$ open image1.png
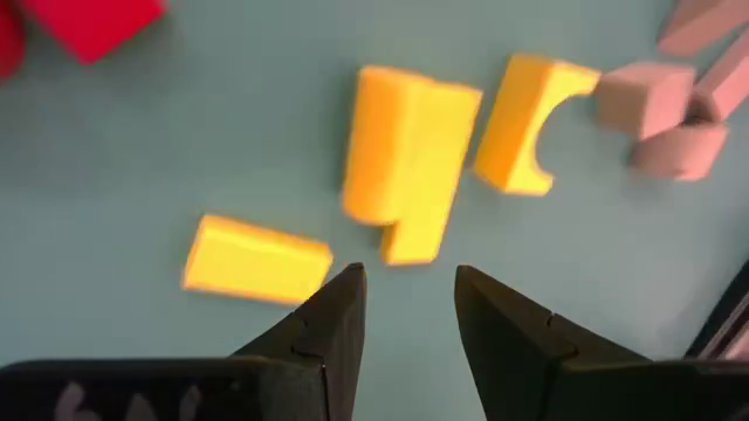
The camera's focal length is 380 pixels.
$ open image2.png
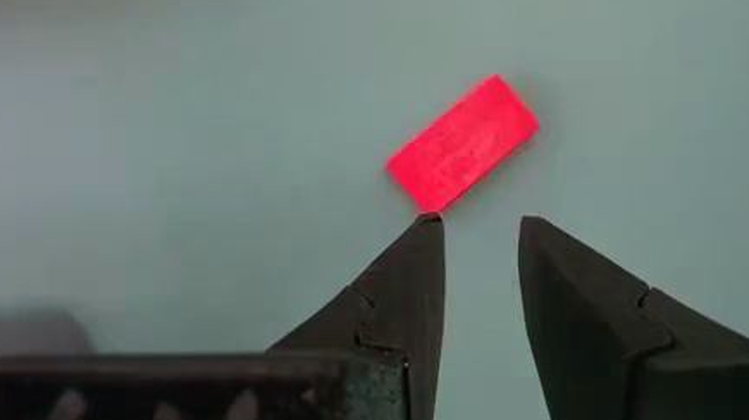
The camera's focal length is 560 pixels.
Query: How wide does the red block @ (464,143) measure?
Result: About 3.0 centimetres
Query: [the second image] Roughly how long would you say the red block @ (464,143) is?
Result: About 6.1 centimetres
